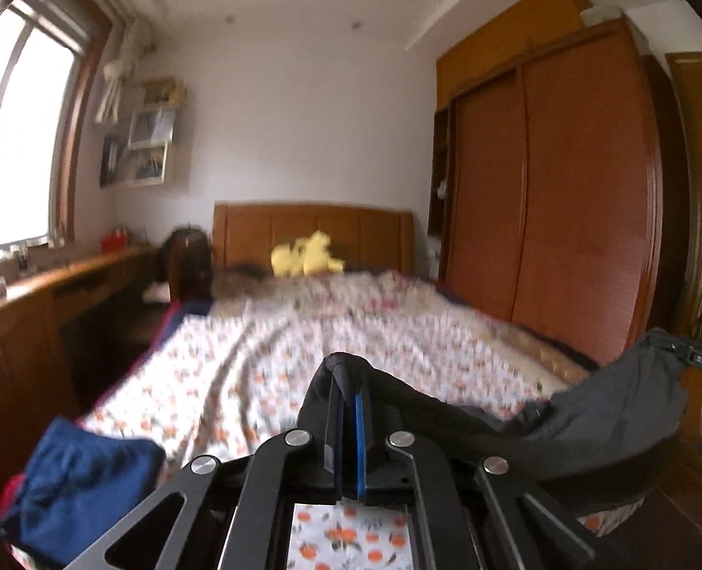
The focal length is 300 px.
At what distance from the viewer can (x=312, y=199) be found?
2.141 m

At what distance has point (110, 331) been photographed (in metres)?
1.133

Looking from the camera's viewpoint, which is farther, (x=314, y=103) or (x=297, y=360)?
(x=314, y=103)

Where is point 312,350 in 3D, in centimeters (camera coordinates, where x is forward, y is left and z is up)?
(99.3, 13.1, -21.8)

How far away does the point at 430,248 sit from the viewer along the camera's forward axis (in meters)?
2.422

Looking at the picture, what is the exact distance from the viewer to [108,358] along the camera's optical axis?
0.966 m

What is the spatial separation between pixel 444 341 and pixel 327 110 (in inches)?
73.60

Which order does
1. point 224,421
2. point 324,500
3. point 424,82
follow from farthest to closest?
point 424,82, point 224,421, point 324,500

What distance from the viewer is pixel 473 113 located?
5.192 feet

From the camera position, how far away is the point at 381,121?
2.121 m

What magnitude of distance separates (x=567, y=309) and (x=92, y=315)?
2098mm

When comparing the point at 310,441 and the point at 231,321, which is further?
the point at 231,321

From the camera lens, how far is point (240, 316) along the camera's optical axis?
1.276 meters

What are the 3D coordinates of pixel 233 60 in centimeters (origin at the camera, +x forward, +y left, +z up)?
(174.0, 90.5, 177.8)

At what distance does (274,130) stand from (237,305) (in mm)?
1358

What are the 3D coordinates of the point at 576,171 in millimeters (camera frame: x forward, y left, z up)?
(887, -895, 471)

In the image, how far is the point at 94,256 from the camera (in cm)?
136.4

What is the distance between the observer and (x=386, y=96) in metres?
2.078

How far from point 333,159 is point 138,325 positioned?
1.708m

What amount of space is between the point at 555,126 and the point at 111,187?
2.655 m

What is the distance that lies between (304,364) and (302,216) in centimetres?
140.7

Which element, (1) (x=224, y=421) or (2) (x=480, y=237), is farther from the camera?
(2) (x=480, y=237)

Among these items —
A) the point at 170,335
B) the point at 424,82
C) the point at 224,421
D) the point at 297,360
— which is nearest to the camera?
the point at 224,421
